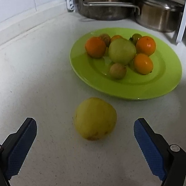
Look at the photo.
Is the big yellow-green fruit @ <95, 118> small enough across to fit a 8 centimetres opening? Yep
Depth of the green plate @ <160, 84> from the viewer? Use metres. 0.204 metres
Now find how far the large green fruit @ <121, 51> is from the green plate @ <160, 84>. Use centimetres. 8.4 centimetres
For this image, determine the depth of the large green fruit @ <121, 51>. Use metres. 0.225 metres
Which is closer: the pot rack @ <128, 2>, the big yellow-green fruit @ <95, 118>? The big yellow-green fruit
